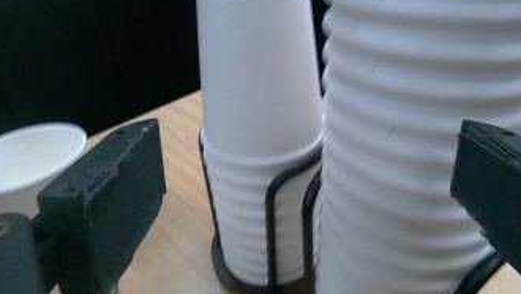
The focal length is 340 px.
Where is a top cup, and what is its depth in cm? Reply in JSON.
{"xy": [259, 81], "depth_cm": 19.1}
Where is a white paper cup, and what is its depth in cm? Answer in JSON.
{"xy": [2, 174], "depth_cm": 27.7}
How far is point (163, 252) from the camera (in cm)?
31.2
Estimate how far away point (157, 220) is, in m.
0.347
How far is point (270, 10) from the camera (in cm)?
17.8
